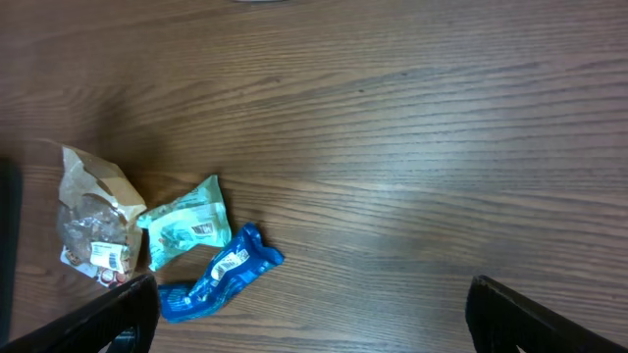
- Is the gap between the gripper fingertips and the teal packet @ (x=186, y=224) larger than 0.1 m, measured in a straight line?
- yes
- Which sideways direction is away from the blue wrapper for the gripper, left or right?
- right
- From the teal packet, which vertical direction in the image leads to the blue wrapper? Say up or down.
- down
